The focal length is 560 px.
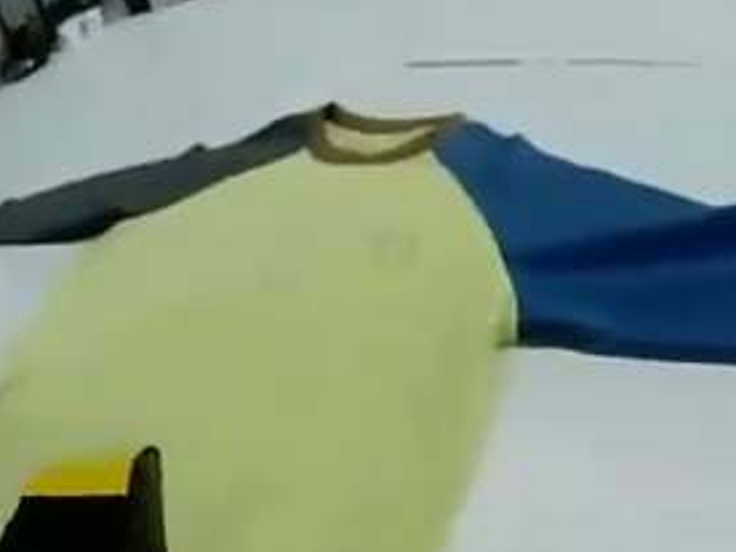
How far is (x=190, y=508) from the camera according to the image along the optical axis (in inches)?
9.32

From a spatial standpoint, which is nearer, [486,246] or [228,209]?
[486,246]

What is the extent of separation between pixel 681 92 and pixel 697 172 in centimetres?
11.7

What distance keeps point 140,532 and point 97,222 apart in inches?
17.35

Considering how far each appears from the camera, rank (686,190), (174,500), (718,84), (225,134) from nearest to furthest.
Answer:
(174,500) → (686,190) → (718,84) → (225,134)

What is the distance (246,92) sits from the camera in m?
0.632

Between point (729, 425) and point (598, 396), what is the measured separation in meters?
0.058

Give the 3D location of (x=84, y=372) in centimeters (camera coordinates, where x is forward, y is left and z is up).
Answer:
(33.0, 18.5, -6.5)

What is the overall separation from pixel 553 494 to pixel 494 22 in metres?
0.556

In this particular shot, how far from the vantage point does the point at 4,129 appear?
3.220ft

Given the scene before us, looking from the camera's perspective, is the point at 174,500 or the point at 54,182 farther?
the point at 54,182

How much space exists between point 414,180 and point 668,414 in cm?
23.4

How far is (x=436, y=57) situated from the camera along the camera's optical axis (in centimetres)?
55.3

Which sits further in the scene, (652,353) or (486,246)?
(486,246)

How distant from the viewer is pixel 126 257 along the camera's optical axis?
0.415m

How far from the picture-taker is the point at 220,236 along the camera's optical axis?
40.0cm

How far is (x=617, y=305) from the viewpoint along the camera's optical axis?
0.248 m

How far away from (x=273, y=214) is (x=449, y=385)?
0.672 ft

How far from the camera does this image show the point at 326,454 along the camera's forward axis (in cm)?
24.0

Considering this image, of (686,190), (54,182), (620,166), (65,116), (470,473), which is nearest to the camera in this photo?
(470,473)

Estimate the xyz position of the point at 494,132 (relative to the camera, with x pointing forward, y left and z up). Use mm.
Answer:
(397, -92, 105)

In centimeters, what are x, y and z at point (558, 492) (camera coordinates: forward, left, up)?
(19.6, -6.8, -8.4)

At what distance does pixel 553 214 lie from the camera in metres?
0.308
